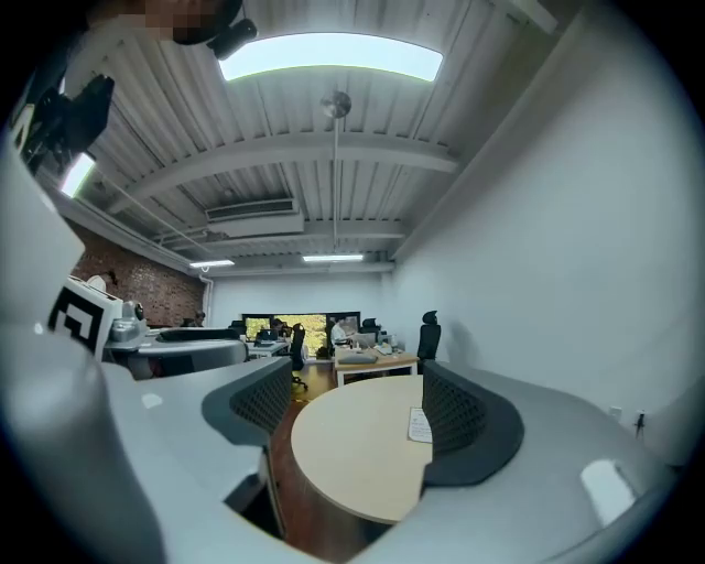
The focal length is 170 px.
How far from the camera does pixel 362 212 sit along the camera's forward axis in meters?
2.700

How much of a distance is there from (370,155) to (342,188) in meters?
0.885

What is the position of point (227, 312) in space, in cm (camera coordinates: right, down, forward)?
(-360.6, 92.4, 399.3)

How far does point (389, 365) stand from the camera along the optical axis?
4.500 ft

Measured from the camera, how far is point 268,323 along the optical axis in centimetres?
411.2

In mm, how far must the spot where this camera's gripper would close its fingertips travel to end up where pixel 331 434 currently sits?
622

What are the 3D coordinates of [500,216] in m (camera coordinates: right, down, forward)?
(1.269, -0.552, 1.130)

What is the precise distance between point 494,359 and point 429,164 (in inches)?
80.27

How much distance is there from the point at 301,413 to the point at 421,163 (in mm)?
2117

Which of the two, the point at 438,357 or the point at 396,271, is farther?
the point at 396,271

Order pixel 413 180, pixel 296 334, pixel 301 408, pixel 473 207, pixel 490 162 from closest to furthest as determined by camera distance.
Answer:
pixel 490 162
pixel 473 207
pixel 301 408
pixel 413 180
pixel 296 334

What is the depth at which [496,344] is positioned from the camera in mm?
1244

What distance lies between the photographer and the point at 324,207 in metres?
2.519

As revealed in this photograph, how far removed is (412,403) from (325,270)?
3466mm

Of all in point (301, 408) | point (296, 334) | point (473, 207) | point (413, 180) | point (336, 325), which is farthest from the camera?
point (336, 325)

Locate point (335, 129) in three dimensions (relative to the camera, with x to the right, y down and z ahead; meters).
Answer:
(-0.150, -1.137, 1.004)

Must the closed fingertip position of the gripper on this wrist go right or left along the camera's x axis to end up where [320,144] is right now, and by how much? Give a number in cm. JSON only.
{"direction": "left", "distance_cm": 30.7}

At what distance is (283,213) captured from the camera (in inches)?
83.76

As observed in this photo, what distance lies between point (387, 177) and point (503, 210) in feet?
4.682

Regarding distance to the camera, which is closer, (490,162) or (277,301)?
(490,162)

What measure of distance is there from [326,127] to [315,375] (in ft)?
12.661

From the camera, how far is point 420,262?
2.715 meters

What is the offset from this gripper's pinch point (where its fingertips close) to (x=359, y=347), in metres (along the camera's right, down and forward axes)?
(0.063, 0.803, 1.902)

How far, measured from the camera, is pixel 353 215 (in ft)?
9.087

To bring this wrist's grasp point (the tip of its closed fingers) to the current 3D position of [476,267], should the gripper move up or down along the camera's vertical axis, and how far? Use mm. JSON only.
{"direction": "up", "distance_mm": 182}

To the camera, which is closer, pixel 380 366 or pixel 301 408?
pixel 380 366

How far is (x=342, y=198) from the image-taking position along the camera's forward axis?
2350 mm
